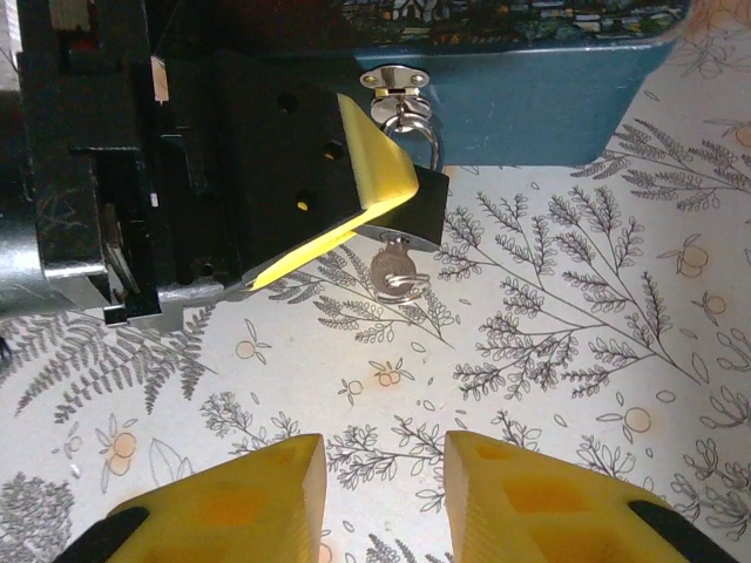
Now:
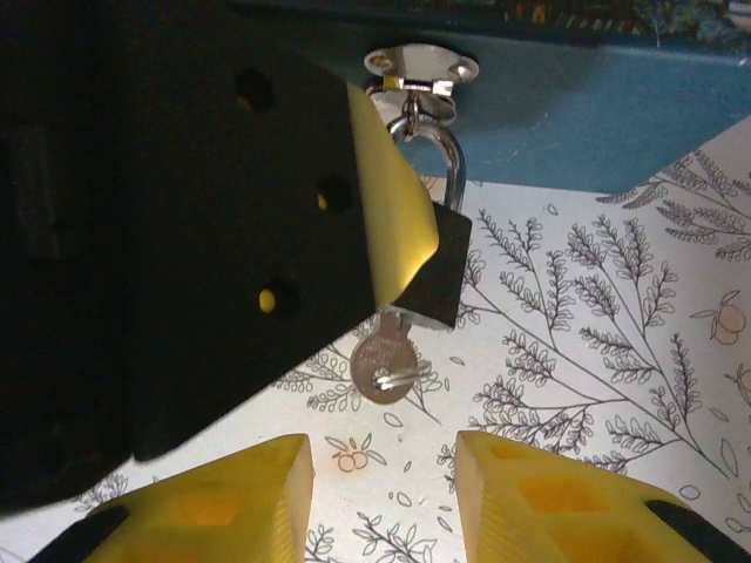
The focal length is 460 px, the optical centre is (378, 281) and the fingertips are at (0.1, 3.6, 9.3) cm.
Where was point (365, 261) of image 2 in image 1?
[355, 189]
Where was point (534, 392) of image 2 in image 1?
[527, 322]
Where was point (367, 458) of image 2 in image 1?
[400, 375]
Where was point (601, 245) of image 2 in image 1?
[576, 208]
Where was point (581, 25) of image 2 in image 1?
[481, 41]
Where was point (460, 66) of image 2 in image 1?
[417, 76]
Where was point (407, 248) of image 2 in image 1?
[387, 183]
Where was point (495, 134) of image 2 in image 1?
[466, 123]
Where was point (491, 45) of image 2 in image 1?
[429, 60]
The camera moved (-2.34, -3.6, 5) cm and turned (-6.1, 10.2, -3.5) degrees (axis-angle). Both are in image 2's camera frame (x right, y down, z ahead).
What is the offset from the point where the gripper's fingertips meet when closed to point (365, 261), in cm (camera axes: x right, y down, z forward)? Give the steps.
Same point in image 1: (355, 189)
Lens distortion: small
Corrected for the turn = (355, 189) rotated by (6.1, -10.2, 3.5) degrees = (277, 130)
Disparity in y = 130 − 261 = -131 px
Pixels from centre = 130 − 281 = -151 px
Depth = (focal length × move down − pixels from centre × move ahead) / disparity = (460 × (-3.6) − (-151) × 5) / (-131) = (-1656 − (-755)) / (-131) = -901 / (-131) = 6.9 cm
Right of the camera = (x − centre x) × depth / focal length = (365 − 378) × 6.9 / 460 = -0.2 cm
Down from the camera = (y − centre y) × depth / focal length = (261 − 281) × 6.9 / 460 = -0.3 cm
From the fingertips = (right, down, depth) − fingertips = (-0.2, -0.3, 6.9) − (0.1, 3.6, 9.3) = (-0.3, -3.9, -2.4) cm
Would closing now pinch that exact spot? no
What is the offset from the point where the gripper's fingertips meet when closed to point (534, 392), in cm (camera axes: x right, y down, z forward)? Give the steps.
Same point in image 1: (527, 322)
Lens distortion: small
Corrected for the turn = (527, 322) rotated by (6.1, -10.2, 3.5) degrees = (439, 278)
Disparity in y = 278 − 392 = -114 px
Pixels from centre = 278 − 281 = -3 px
Depth = (focal length × move down − pixels from centre × move ahead) / disparity = (460 × (-3.6) − (-3) × 5) / (-114) = (-1656 − (-15)) / (-114) = -1641 / (-114) = 14.4 cm
Right of the camera = (x − centre x) × depth / focal length = (534 − 378) × 14.4 / 460 = 4.9 cm
Down from the camera = (y − centre y) × depth / focal length = (392 − 281) × 14.4 / 460 = 3.5 cm
From the fingertips = (right, down, depth) − fingertips = (4.9, 3.5, 14.4) − (0.1, 3.6, 9.3) = (4.8, -0.1, 5.1) cm
Would closing now pinch that exact spot? no
